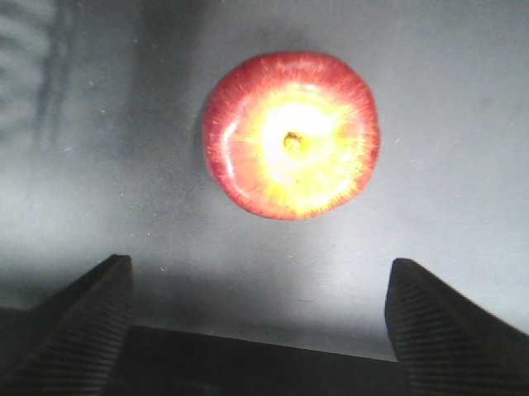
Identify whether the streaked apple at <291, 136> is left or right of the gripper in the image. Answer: right
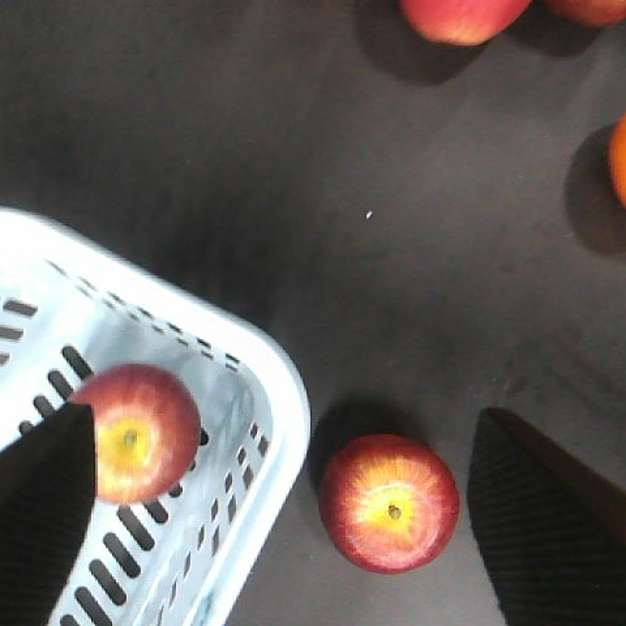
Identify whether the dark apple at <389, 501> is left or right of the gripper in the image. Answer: right
